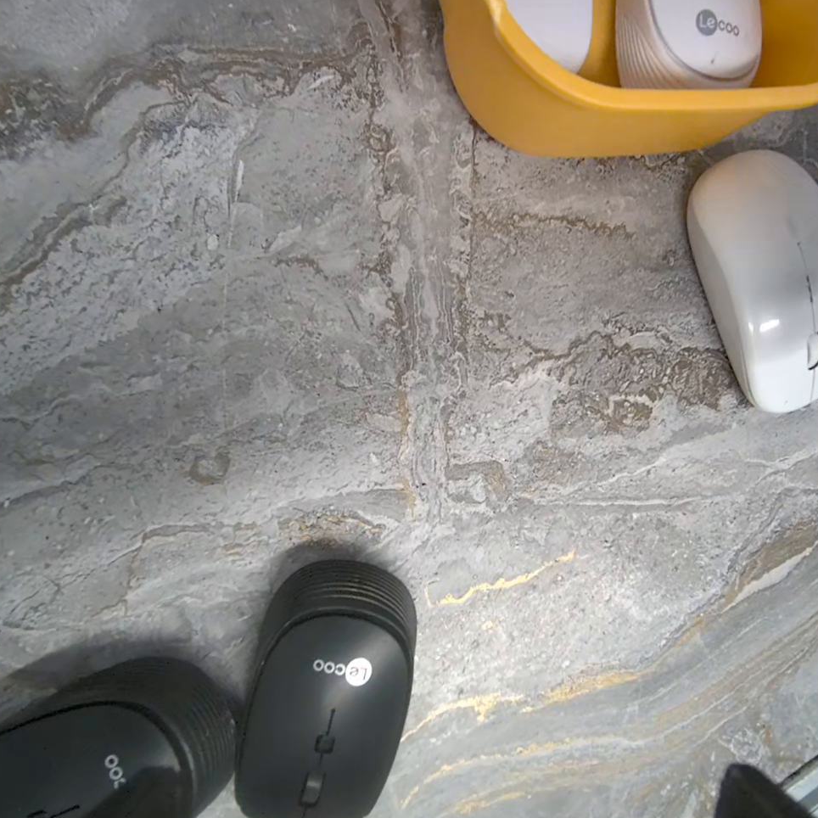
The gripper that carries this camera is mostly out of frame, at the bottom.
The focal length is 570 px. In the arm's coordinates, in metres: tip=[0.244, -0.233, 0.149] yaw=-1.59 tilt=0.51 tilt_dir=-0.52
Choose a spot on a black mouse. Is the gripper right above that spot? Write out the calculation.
Black mouse: at (324, 723)
Where the gripper would land: (373, 631)
Offset right in the image: about -0.016 m
Offset up in the image: about -0.029 m
Image right, in the arm's axes = (cos(yaw), sin(yaw)) = (cos(-1.59), sin(-1.59)) = (-0.019, -1.000)
Image up, in the arm's axes = (-sin(yaw), cos(yaw)) = (1.000, -0.019)
Move = offset right * image right + offset up * image up = -0.016 * (-0.019, -1.000) + (-0.029) * (1.000, -0.019) = (-0.029, 0.017) m
New position = tip + move = (0.244, -0.233) + (-0.029, 0.017) = (0.215, -0.216) m
Length of the move = sqrt((-0.029)^2 + 0.017^2) = 0.034 m
Lined up (within 0.02 m)? 0.034 >= 0.02, so no
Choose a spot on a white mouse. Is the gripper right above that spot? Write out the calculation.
White mouse: at (765, 235)
Where the gripper would land: (373, 631)
Offset right in the image: about 0.164 m
Offset up in the image: about 0.145 m
Image right, in the arm's axes = (cos(yaw), sin(yaw)) = (cos(-1.59), sin(-1.59)) = (-0.019, -1.000)
Image up, in the arm's axes = (-sin(yaw), cos(yaw)) = (1.000, -0.019)
Move = offset right * image right + offset up * image up = 0.164 * (-0.019, -1.000) + 0.145 * (1.000, -0.019) = (0.142, -0.167) m
New position = tip + move = (0.244, -0.233) + (0.142, -0.167) = (0.386, -0.400) m
Length of the move = sqrt(0.142^2 + (-0.167)^2) = 0.219 m
Lined up (within 0.02 m)? 0.219 >= 0.02, so no
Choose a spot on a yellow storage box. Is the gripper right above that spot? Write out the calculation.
Yellow storage box: at (545, 111)
Where the gripper would land: (373, 631)
Offset right in the image: about 0.057 m
Offset up in the image: about 0.167 m
Image right, in the arm's axes = (cos(yaw), sin(yaw)) = (cos(-1.59), sin(-1.59)) = (-0.019, -1.000)
Image up, in the arm's axes = (-sin(yaw), cos(yaw)) = (1.000, -0.019)
Move = offset right * image right + offset up * image up = 0.057 * (-0.019, -1.000) + 0.167 * (1.000, -0.019) = (0.166, -0.060) m
New position = tip + move = (0.244, -0.233) + (0.166, -0.060) = (0.410, -0.293) m
Length of the move = sqrt(0.166^2 + (-0.060)^2) = 0.177 m
Lined up (within 0.02 m)? 0.177 >= 0.02, so no
